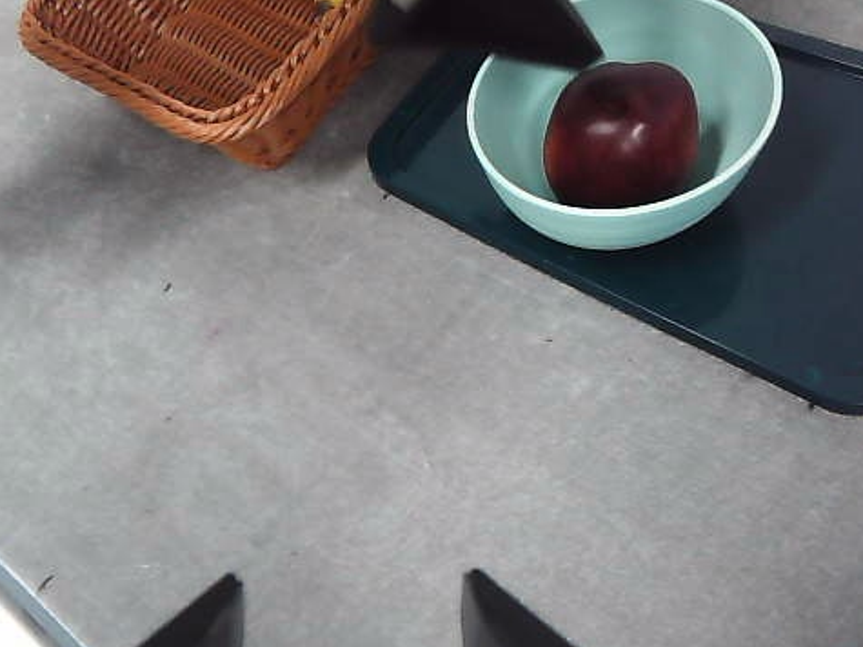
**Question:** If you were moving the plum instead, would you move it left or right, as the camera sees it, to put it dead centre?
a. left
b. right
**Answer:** a. left

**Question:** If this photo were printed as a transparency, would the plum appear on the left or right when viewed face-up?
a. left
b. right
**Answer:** b. right

